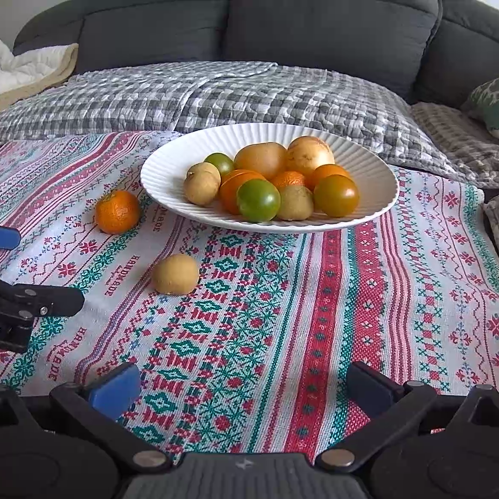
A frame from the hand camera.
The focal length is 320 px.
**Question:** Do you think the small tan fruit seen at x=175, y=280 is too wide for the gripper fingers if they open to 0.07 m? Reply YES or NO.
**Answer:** NO

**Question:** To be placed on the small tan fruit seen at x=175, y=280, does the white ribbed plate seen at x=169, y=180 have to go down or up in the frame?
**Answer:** Down

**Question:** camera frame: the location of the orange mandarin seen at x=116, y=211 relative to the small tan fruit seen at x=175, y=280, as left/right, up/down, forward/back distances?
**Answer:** Left by 0.058 m, up by 0.055 m, forward by 0.044 m

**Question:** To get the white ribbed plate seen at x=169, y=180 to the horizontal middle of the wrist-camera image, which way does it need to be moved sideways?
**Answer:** Right

